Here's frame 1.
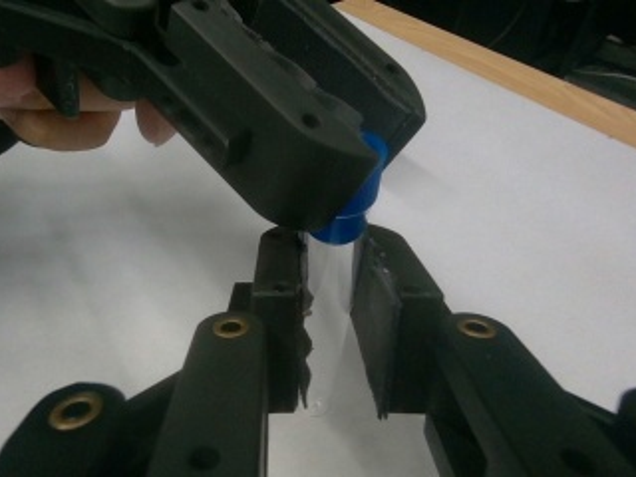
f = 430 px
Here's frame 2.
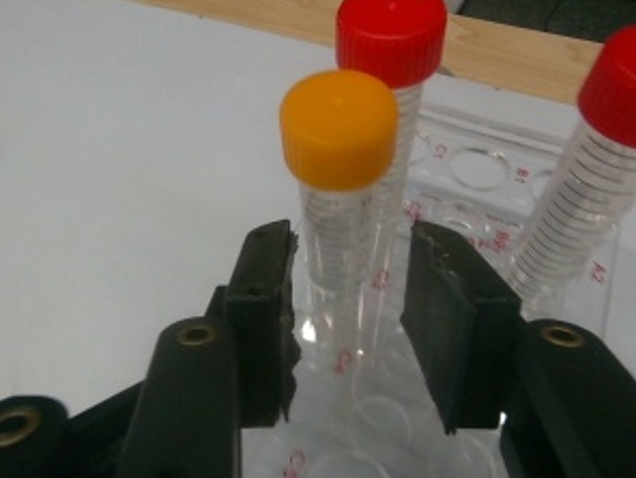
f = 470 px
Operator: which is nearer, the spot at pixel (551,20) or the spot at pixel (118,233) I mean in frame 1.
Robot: the spot at pixel (118,233)
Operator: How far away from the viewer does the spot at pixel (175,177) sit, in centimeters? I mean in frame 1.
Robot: 31.4cm
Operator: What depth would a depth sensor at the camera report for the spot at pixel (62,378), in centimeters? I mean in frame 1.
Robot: 20.9cm
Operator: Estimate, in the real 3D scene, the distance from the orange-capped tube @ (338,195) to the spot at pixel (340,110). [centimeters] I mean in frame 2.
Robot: 1.5cm
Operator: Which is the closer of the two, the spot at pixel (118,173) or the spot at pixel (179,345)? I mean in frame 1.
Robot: the spot at pixel (179,345)
